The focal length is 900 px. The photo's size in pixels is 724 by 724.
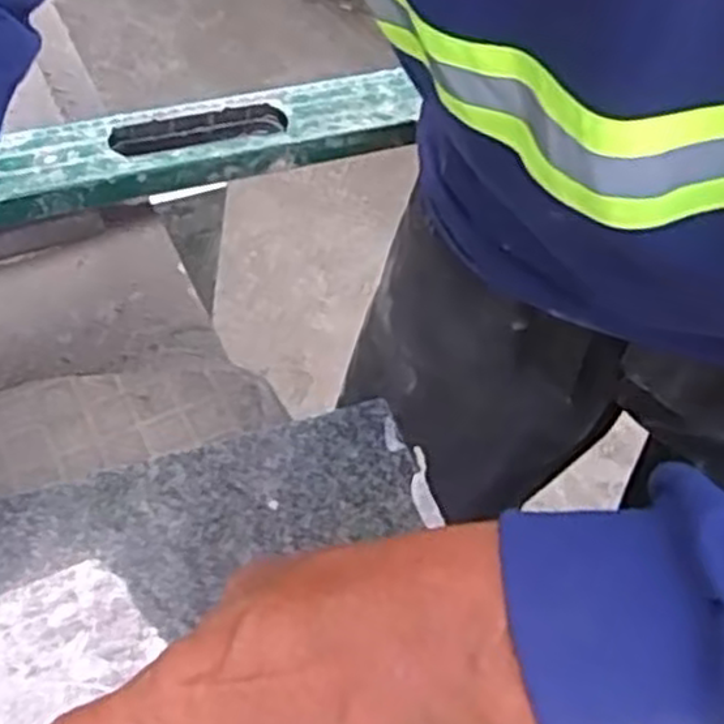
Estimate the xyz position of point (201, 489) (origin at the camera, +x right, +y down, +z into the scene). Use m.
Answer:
(-0.073, 0.057, 0.394)

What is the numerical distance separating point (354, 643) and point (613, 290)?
7.20 inches

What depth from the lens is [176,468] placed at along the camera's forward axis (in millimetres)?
398

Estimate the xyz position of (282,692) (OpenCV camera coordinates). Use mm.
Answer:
(-25, 96, 264)

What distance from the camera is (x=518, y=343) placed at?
0.528 metres

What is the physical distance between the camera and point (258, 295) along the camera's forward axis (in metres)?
1.502

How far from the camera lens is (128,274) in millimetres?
517

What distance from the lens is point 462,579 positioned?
0.259 metres

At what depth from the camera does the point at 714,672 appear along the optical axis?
0.773 ft

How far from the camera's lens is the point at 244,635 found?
27.3 centimetres

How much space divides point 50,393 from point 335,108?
0.279 metres

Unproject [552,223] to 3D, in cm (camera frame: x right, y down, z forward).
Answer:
(6.8, -5.2, 35.1)

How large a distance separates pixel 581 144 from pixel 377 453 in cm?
17.6

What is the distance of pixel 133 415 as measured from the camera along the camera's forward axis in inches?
17.07

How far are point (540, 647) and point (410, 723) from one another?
4.3 cm

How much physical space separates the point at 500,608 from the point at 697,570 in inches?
1.95

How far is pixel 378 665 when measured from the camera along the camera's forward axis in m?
0.260
